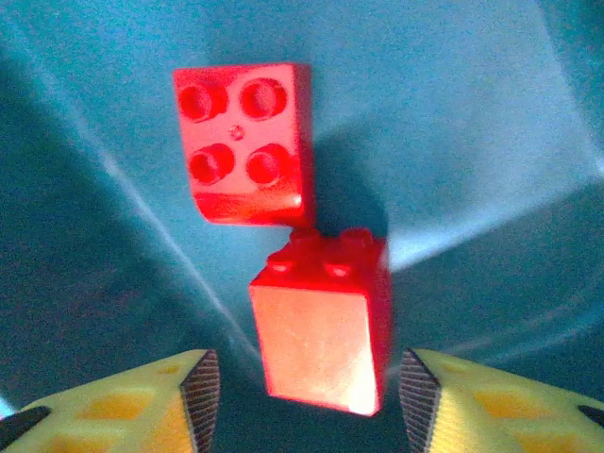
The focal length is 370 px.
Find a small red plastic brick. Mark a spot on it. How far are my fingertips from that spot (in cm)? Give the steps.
Where the fingertips would meet: at (308, 367), depth ≈ 9.3 cm
Small red plastic brick: at (243, 115), depth ≈ 9.0 cm
Forward = object depth - fingertip depth = 9.0 - 9.3 = -0.3 cm
Right of the fingertips ≈ -1.6 cm
Down from the fingertips ≈ -6.3 cm
Total distance = √(forward² + right² + down²) = √((-0.3)² + (-1.6)² + (-6.3)²) = 6.5 cm
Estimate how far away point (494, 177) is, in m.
0.102
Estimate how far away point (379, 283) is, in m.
0.103
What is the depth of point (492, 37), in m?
0.089
